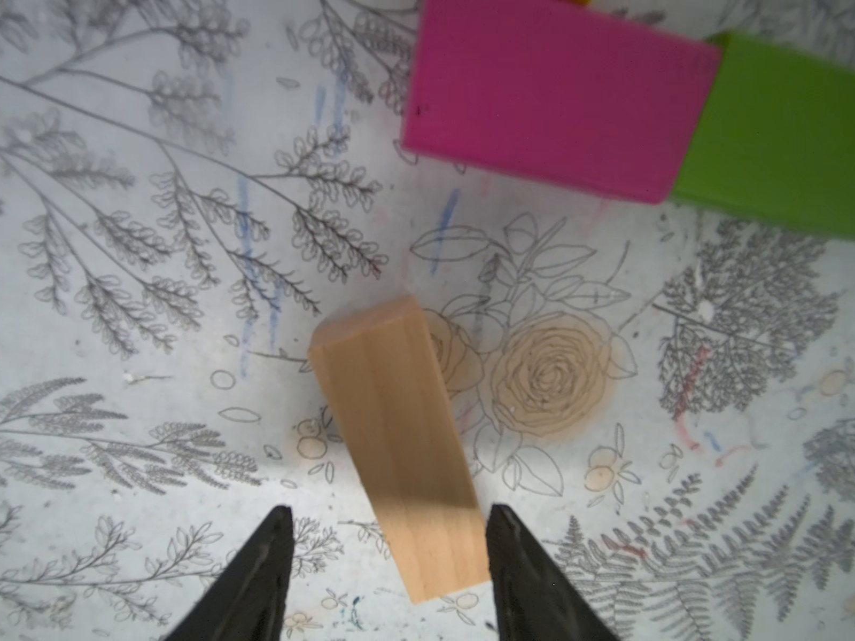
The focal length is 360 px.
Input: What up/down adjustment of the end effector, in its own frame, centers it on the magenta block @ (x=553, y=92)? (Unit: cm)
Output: 9.4 cm up.
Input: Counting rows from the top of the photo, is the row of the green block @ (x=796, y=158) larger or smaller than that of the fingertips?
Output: Smaller.
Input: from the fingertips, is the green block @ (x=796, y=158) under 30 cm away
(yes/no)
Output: Yes.
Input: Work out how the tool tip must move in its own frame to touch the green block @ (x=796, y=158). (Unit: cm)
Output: 9.2 cm right, 8.2 cm up and 2.7 cm forward.
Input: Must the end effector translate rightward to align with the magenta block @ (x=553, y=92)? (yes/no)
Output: Yes.
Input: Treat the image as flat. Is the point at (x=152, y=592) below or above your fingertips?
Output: Below.
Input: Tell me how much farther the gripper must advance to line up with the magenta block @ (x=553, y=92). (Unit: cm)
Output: Approximately 2.3 cm.
